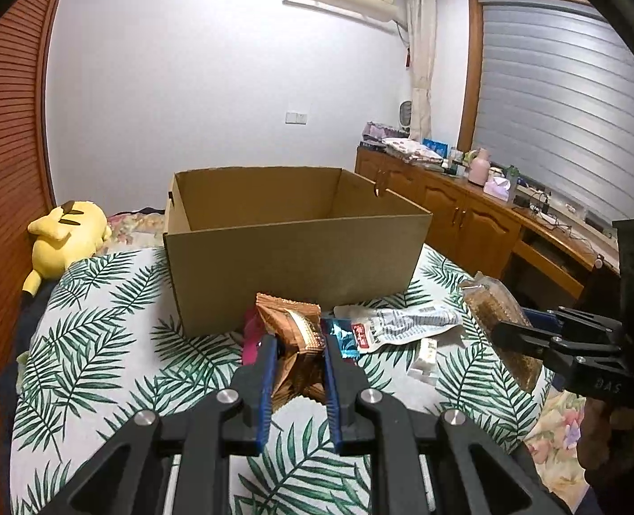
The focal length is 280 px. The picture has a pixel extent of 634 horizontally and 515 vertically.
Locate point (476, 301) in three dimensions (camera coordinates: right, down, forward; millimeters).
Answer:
(111, 29, 165)

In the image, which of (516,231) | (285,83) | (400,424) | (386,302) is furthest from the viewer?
(285,83)

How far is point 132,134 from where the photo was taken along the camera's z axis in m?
1.444

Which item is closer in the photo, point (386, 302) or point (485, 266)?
point (386, 302)

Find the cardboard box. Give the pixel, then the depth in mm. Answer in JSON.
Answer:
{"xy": [295, 244], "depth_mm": 255}

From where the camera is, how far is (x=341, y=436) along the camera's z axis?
2.55 inches

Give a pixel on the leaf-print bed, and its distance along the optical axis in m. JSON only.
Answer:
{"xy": [94, 333], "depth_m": 0.229}

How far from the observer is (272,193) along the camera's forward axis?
0.466 m

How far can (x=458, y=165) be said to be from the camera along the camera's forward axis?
168.8 cm

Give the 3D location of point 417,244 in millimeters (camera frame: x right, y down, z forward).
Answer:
(131, -18, 343)

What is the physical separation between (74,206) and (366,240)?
1089 mm

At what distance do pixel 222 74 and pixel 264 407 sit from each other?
207.5cm

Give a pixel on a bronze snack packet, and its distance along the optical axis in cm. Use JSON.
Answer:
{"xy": [295, 333], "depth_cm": 11.6}

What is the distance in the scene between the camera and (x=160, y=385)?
0.202 m

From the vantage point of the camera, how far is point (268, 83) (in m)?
1.706

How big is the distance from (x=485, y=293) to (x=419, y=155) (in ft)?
5.901

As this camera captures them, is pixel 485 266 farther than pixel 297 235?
Yes

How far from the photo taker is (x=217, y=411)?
68 mm

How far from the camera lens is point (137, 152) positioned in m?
1.525

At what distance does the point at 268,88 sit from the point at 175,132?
744mm
